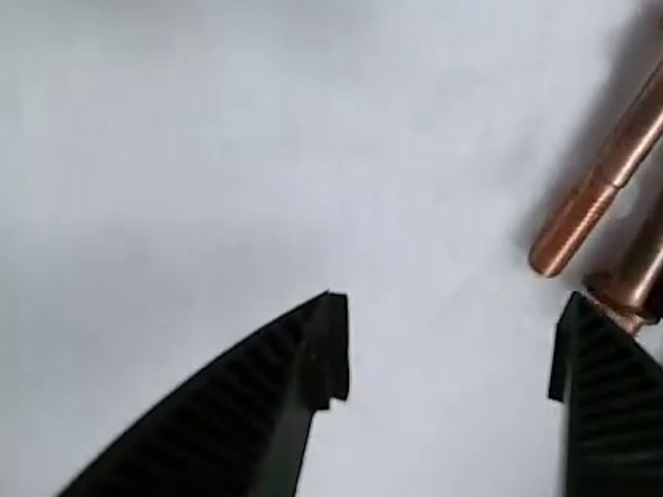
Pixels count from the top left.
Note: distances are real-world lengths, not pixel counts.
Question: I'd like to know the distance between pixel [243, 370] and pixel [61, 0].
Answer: about 10.2 cm

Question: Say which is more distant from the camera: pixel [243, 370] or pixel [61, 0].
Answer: pixel [61, 0]

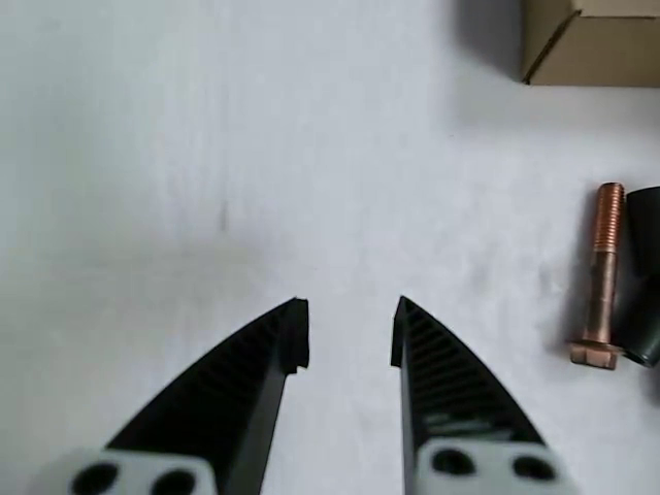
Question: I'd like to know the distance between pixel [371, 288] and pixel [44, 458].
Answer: about 15.9 cm

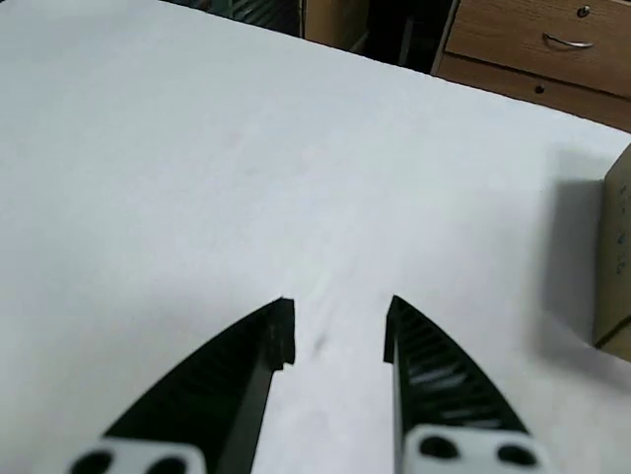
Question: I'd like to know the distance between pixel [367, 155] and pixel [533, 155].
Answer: about 13.1 cm

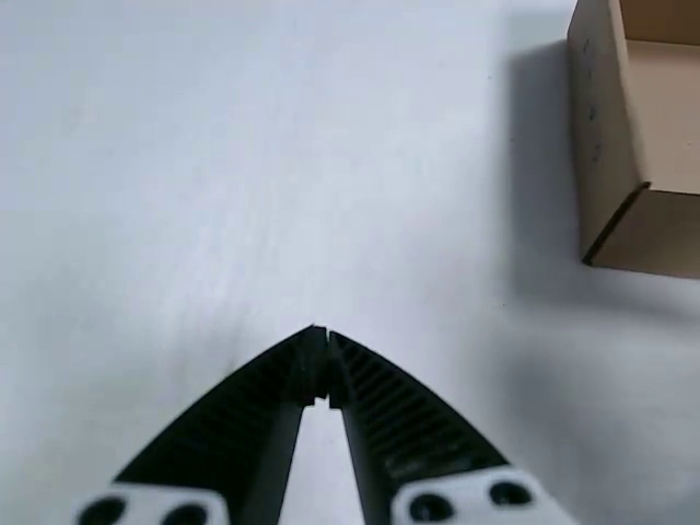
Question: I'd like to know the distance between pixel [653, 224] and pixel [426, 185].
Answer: about 9.3 cm

